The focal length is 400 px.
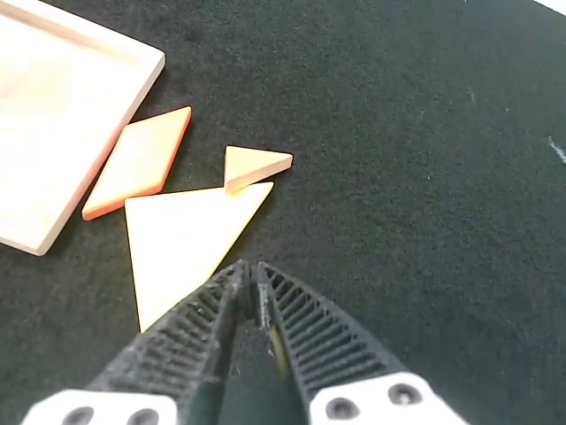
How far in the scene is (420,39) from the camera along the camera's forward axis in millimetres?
281

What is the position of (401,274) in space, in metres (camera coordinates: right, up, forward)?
(0.061, -0.034, 0.201)

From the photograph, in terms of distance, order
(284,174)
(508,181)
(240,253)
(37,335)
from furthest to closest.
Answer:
(508,181)
(284,174)
(240,253)
(37,335)

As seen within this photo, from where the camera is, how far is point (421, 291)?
0.200 metres

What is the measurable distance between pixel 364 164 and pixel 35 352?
174 millimetres

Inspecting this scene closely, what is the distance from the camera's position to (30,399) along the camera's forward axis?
141mm

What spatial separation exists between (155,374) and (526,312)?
0.666 feet

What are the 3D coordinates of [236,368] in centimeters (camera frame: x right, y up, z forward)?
(-1.7, -6.6, 16.3)

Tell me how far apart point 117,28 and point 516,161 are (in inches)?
9.82

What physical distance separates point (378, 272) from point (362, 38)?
157 millimetres

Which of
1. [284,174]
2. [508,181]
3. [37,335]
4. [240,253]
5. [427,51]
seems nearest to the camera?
[37,335]

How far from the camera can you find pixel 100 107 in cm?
19.3

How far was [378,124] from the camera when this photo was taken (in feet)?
0.780

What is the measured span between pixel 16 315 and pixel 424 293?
0.177 meters

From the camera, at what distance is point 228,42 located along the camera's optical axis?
0.232 m

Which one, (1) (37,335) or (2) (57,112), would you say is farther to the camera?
(2) (57,112)

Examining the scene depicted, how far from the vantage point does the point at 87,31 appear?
20.5 cm

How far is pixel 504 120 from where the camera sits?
269 mm

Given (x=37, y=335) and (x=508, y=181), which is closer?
(x=37, y=335)

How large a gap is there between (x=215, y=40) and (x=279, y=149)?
7.7 cm

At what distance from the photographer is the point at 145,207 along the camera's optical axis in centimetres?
17.8

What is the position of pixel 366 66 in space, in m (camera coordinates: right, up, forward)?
(0.056, 0.088, 0.255)

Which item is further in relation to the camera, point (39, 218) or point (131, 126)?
point (131, 126)
